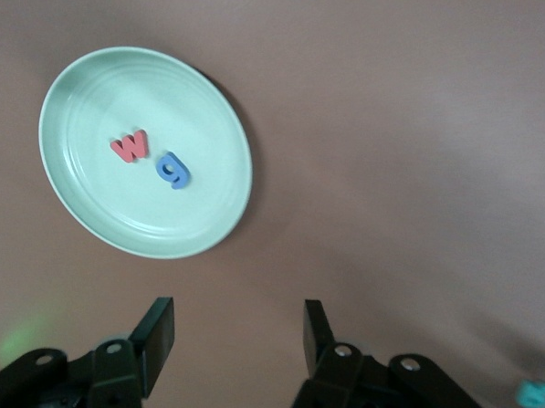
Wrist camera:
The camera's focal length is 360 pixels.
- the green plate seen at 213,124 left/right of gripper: left
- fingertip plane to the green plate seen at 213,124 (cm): 15.9
